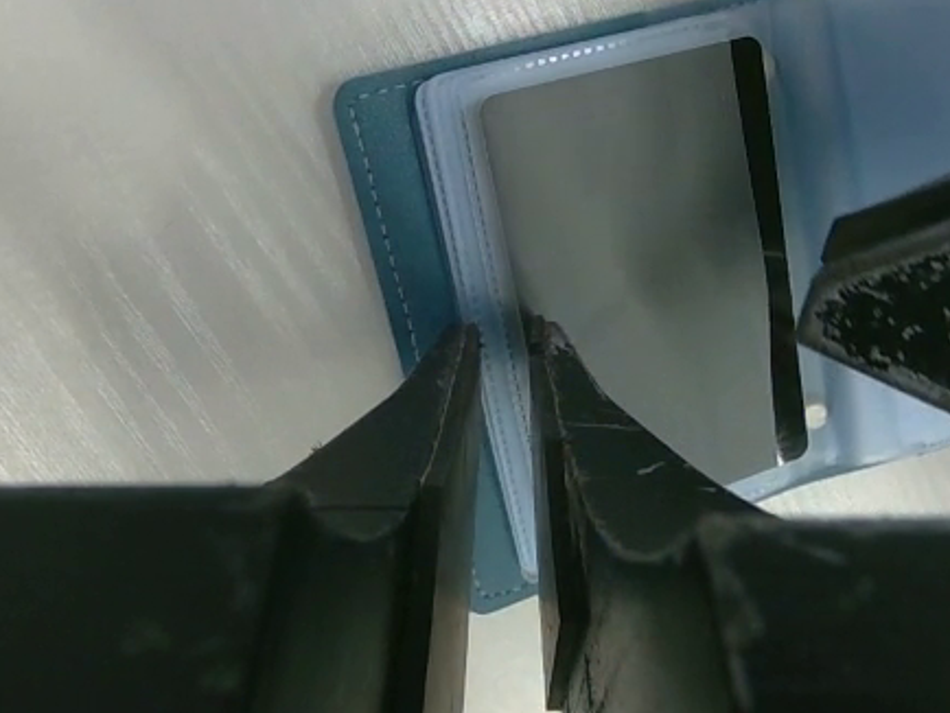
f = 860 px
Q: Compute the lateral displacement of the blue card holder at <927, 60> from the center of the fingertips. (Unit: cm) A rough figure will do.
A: 8 cm to the right to line up with the blue card holder at <927, 60>.
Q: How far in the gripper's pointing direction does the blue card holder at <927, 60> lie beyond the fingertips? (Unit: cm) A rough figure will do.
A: 5 cm more.
